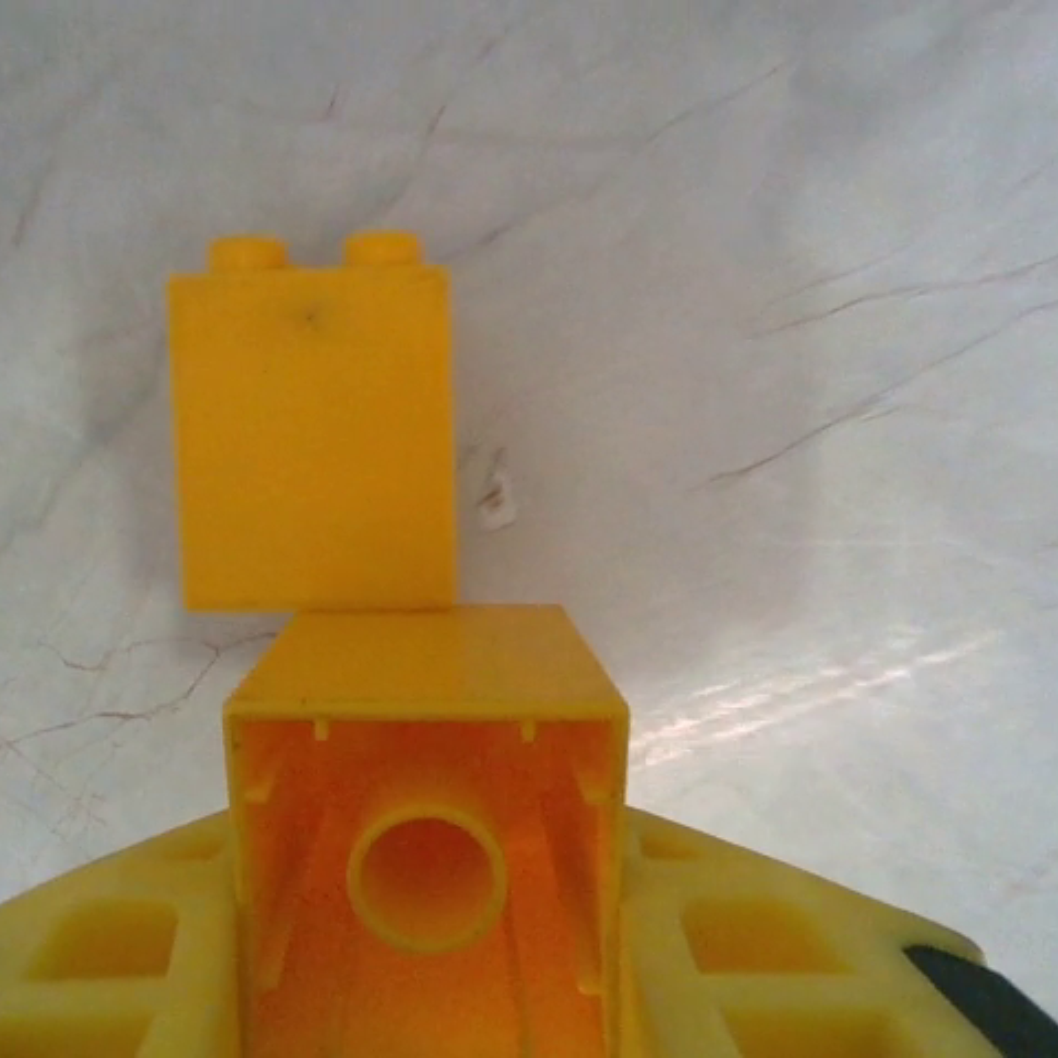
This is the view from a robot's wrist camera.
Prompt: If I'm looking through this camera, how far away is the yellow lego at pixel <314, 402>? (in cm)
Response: 9.6

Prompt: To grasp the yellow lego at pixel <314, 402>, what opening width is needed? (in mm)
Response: 31

